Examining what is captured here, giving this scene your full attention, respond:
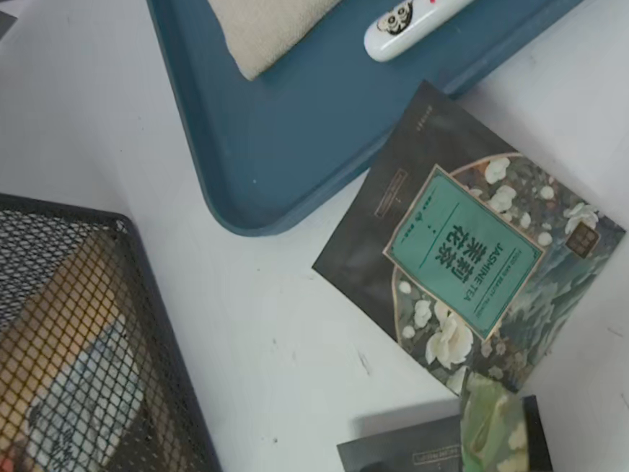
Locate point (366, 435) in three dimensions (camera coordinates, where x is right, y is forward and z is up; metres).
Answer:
(0.023, 0.207, -0.076)

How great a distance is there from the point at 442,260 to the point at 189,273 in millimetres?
156

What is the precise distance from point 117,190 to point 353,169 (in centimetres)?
17.5

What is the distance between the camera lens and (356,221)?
199 mm

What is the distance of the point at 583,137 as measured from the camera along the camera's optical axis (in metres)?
0.155

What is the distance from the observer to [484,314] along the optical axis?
0.163m

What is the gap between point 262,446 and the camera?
24.6cm

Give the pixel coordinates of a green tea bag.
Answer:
(483, 434)

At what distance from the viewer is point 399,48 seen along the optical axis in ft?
0.673

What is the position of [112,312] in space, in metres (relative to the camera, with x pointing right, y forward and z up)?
(-0.096, 0.301, -0.036)

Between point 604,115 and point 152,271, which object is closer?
point 604,115

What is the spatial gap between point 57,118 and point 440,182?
30.9 centimetres

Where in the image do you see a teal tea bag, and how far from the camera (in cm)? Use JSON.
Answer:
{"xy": [466, 264], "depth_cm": 16.9}

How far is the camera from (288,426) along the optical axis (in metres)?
0.237

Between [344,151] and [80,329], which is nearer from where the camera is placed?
[344,151]

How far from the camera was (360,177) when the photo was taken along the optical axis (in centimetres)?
22.4

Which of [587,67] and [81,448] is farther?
[81,448]

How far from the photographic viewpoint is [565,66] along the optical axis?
162mm

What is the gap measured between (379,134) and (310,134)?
0.046 metres
